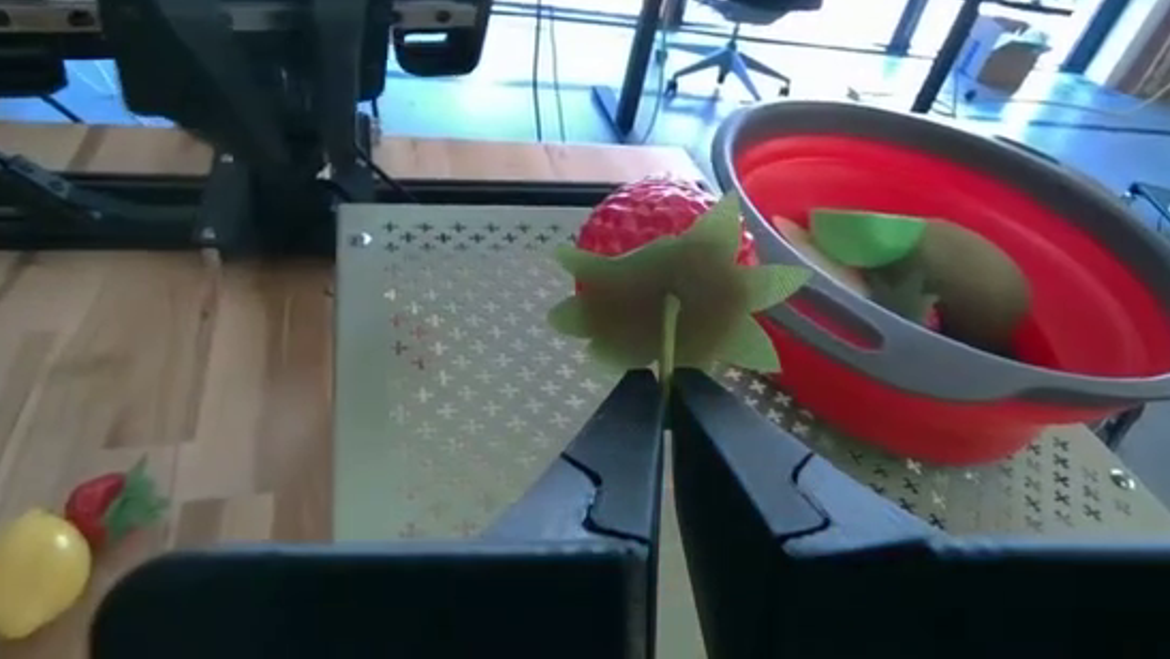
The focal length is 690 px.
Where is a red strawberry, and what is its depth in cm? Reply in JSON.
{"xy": [114, 501], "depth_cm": 32.5}
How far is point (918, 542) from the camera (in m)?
0.037
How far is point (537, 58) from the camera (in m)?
3.153
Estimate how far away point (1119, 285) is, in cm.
29.8
